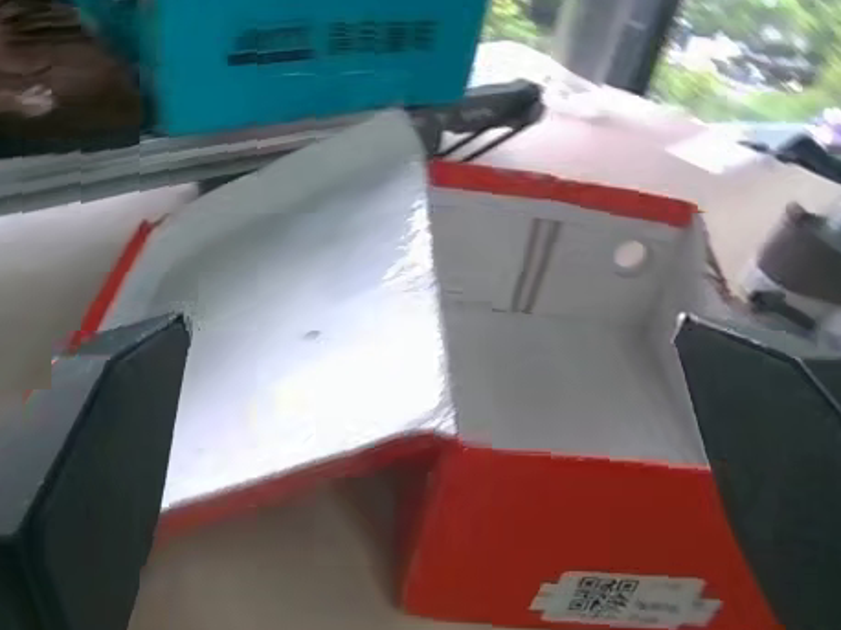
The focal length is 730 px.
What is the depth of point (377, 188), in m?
0.346
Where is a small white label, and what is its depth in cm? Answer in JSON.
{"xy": [627, 601], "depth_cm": 24.3}
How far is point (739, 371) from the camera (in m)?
0.089
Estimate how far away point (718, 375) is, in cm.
9.5
